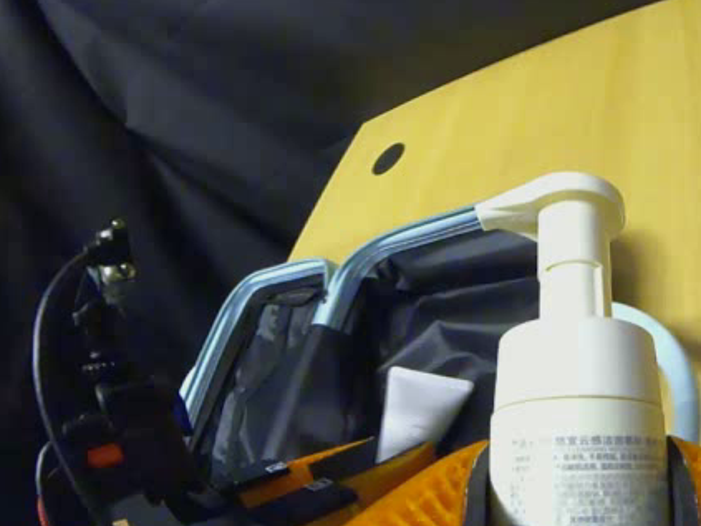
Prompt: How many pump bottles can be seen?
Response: There is one pump bottle.

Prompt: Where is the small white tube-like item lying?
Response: In the open black-lined case

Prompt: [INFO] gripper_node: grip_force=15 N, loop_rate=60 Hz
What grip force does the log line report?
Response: The log line reports a grip force of 15 N.

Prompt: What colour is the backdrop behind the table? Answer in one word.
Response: Black

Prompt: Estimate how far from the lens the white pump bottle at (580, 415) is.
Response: It's roughly 4.4 inches from the lens.

